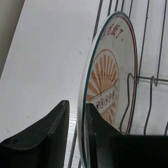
Q: how far the orange sunburst plate @ <111, 75> from gripper fingers
Answer in inches. Number only.
A: 3.9
